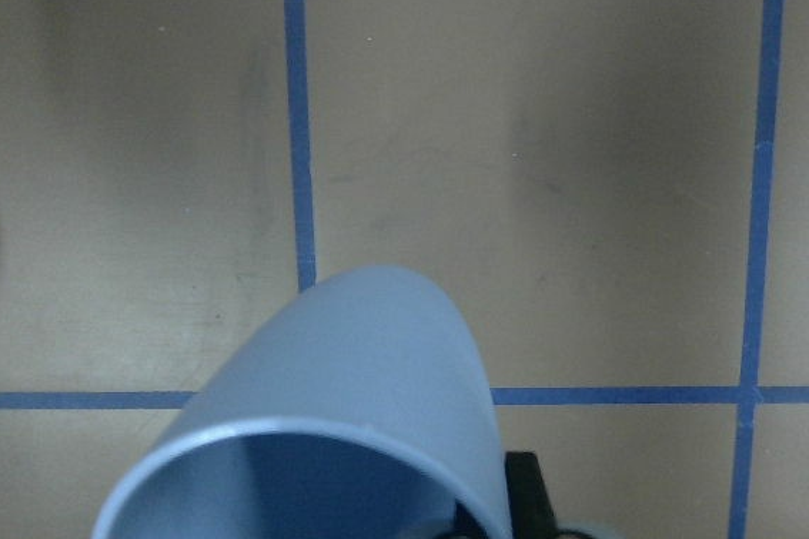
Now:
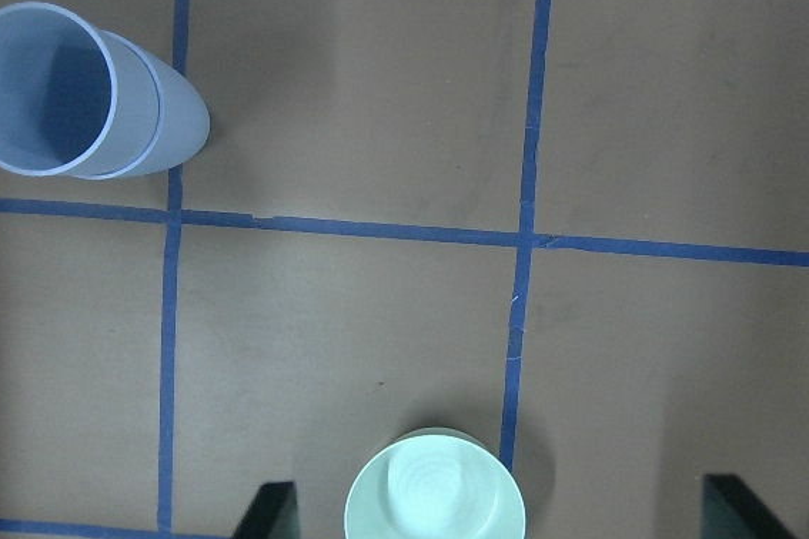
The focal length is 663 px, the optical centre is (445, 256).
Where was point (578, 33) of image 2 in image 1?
[350, 136]
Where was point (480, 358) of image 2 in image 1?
out of view
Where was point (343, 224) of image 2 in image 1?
[81, 398]
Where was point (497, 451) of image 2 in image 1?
out of view
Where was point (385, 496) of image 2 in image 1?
out of view
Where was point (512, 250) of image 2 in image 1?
hidden
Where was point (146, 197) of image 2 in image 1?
out of view
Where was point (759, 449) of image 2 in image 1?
out of view
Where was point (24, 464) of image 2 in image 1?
out of view
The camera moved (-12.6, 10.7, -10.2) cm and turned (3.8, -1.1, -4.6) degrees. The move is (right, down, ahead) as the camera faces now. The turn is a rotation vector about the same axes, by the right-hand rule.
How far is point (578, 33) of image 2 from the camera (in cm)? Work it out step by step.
Match in image 1: (350, 136)
Lens distortion: small
Without the rotation = (350, 136) rotated by (-3.8, 1.1, 4.6) degrees = (372, 175)
Shift in x = 372 - 578 = -206 px
Pixels from centre = 372 - 445 = -73 px
Depth = (focal length * move right - pixels from centre * move ahead) / shift = (663 * (-12.6) - (-73) * (-10.2)) / (-206) = (-8353.8 - 744.6) / (-206) = -9098.4 / (-206) = 44.2 cm
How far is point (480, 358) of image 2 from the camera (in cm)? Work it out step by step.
Match in image 1: out of view, so can't triangulate
Estimated depth ≈ 46.7 cm
